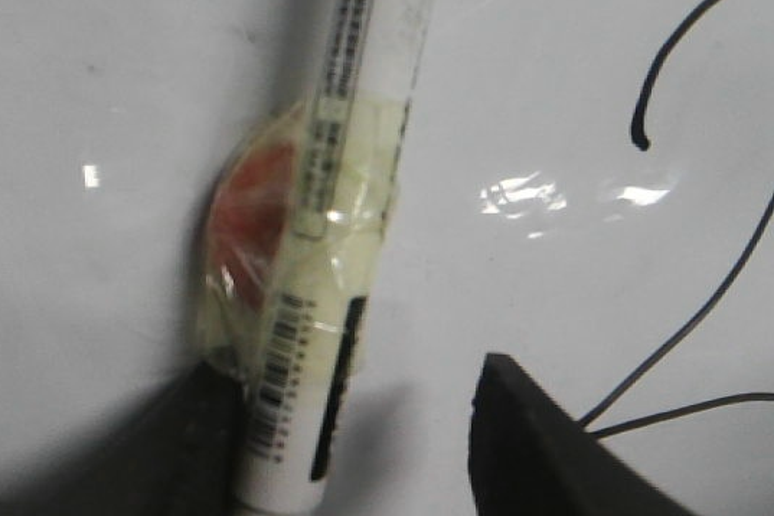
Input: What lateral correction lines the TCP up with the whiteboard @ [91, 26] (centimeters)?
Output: 4 to the left
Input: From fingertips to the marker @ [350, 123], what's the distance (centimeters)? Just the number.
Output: 5
